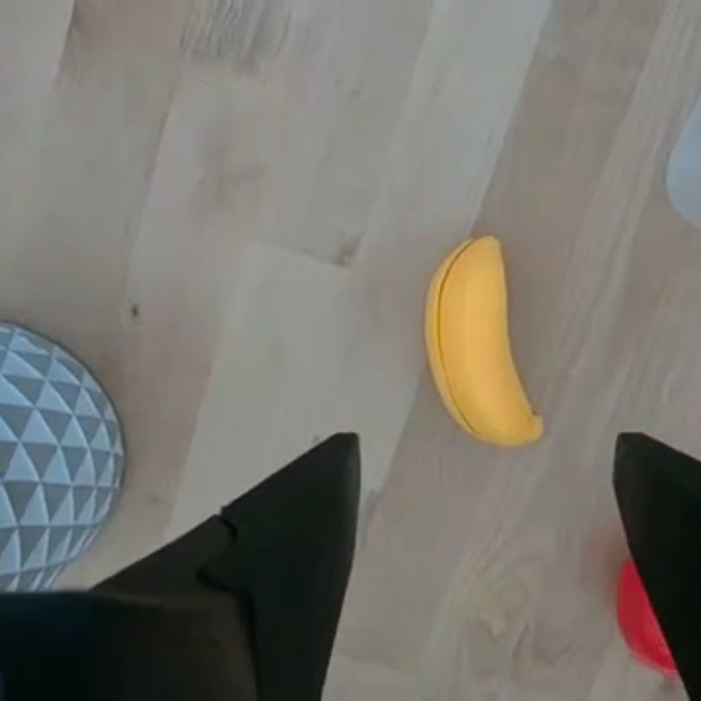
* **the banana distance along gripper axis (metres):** 0.155
